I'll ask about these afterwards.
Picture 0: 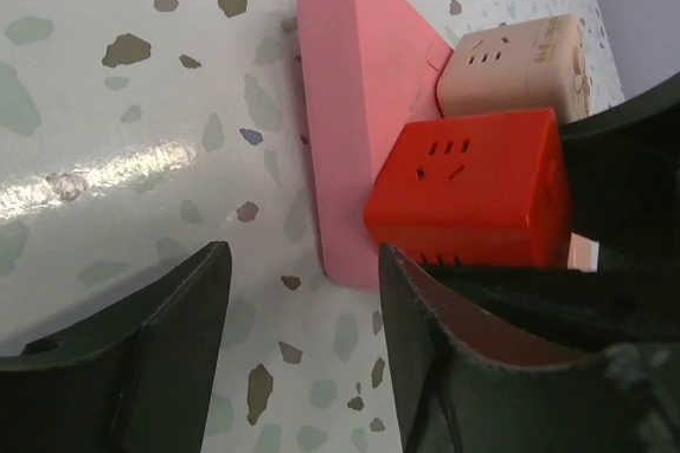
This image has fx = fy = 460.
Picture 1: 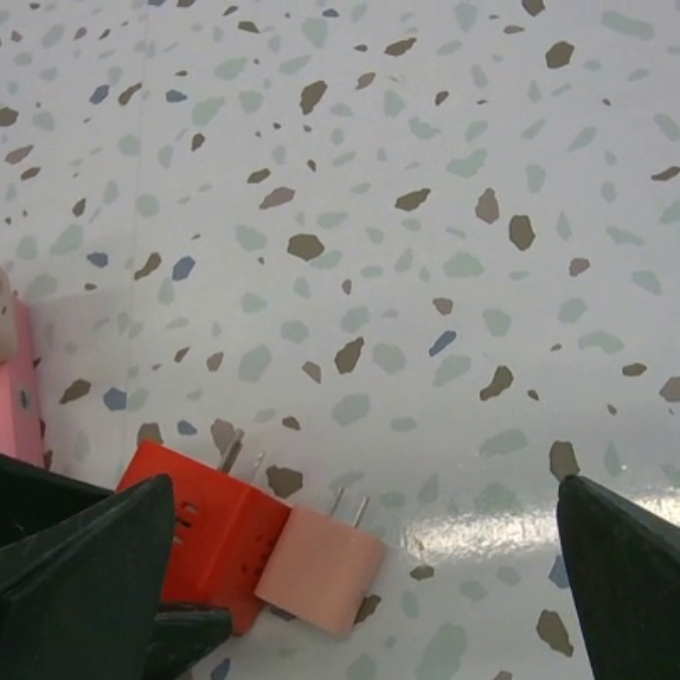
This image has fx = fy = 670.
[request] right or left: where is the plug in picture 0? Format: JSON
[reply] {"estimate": "right"}
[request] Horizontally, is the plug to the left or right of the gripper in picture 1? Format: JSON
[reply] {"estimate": "left"}
